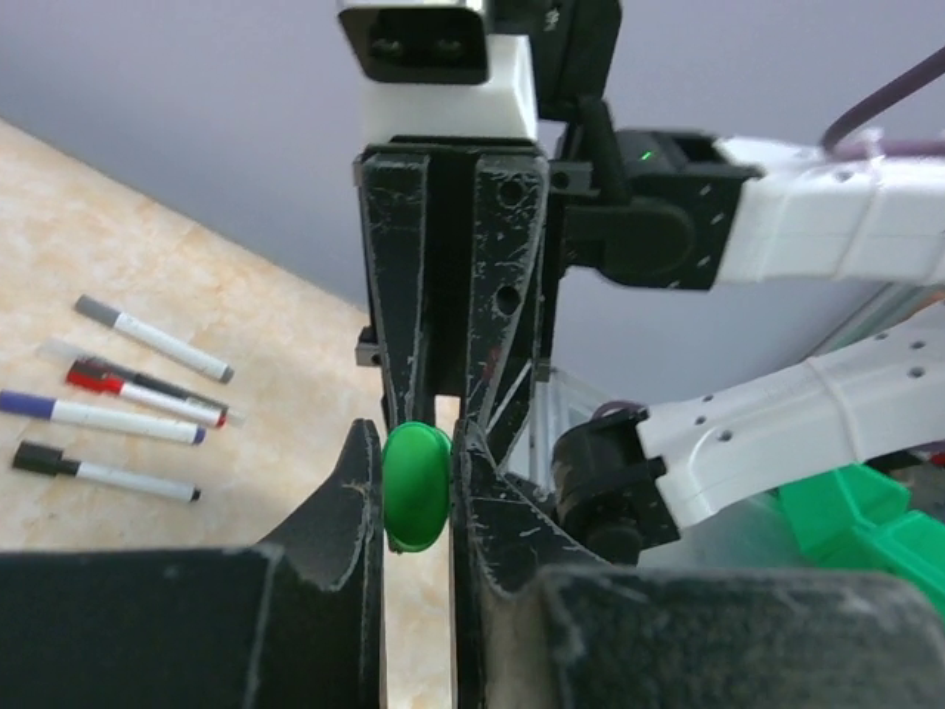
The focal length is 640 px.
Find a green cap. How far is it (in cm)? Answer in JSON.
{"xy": [418, 443], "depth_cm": 13.2}
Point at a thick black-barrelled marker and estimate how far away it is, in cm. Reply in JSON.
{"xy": [40, 458], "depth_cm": 35.8}
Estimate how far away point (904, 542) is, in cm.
64.0
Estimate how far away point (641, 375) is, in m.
0.740
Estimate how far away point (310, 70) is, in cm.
60.0
